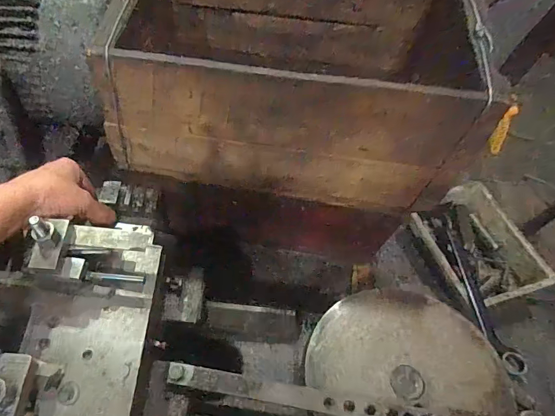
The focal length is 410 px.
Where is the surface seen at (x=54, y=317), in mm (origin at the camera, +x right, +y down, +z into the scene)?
(-208, 102, 346)

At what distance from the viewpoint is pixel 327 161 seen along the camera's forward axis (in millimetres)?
429

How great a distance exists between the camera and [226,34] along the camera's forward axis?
0.565 meters

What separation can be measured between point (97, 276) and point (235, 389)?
0.169m

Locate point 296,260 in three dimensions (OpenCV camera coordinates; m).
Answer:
(0.024, 0.080, 0.621)

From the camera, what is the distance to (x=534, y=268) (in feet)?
2.053

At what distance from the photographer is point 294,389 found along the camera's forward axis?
383 millimetres

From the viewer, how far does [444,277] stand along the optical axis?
0.614m

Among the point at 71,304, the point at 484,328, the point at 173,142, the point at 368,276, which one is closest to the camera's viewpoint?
the point at 71,304

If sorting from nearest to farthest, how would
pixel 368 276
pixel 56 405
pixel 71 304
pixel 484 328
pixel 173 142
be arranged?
pixel 56 405 → pixel 71 304 → pixel 173 142 → pixel 484 328 → pixel 368 276

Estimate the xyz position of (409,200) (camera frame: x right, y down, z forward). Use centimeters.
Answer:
(13.5, -0.6, 46.7)

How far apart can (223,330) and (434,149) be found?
0.279m

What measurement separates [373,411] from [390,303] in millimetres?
113

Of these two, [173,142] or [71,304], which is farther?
[173,142]

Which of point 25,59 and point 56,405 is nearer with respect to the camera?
point 56,405

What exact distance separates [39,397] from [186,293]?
17.5cm

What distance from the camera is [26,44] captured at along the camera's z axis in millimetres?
467

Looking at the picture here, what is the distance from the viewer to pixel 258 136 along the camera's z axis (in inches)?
16.25

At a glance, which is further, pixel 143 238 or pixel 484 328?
pixel 484 328

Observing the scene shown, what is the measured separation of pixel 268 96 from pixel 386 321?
0.256m

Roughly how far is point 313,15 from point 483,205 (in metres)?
0.373

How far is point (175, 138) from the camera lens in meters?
0.421

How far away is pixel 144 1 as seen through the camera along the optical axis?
520mm
